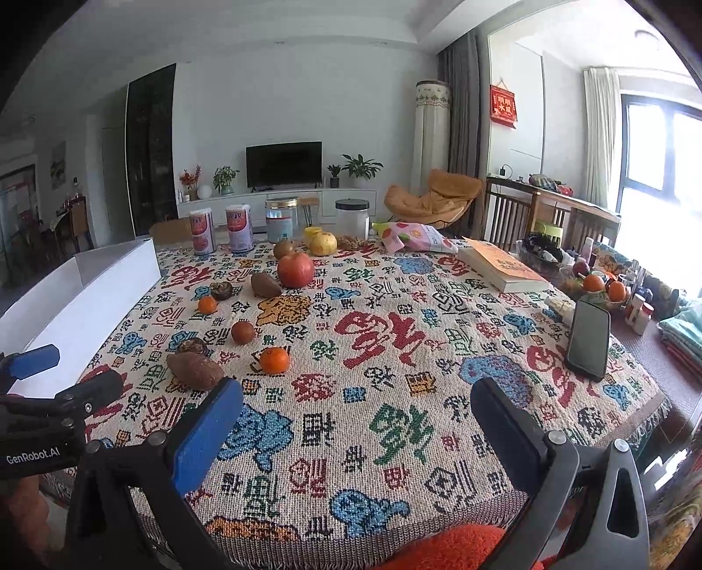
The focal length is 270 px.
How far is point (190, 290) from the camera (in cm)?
46.5
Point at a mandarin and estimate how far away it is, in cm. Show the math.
Position in the image: (274, 360)
Edges: (272, 347), (276, 374)
Apparent size = sqrt((276 - 272)^2 + (374 - 347)^2) = 27 px
Physical size: about 3.0 cm
Depth = focal length * physical size / apparent size = 270 * 3.0 / 27 = 30.0 cm
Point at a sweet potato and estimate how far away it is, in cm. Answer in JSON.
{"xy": [195, 371], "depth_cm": 24.2}
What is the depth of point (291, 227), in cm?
64.2
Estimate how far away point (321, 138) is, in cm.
260.6
